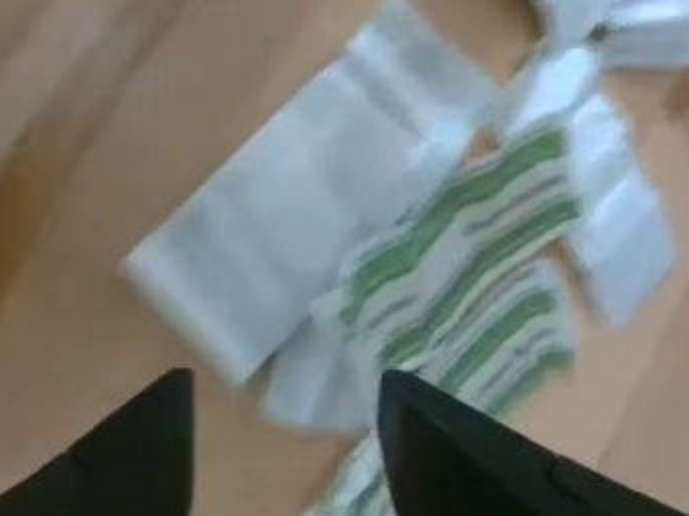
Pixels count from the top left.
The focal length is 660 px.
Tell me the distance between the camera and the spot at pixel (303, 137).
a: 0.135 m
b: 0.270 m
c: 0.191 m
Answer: a: 0.135 m
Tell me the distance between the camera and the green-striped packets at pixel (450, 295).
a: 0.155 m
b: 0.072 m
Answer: a: 0.155 m
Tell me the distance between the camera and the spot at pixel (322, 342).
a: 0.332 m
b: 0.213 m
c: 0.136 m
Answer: c: 0.136 m
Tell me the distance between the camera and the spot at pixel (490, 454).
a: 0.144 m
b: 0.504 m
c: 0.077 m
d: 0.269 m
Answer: c: 0.077 m
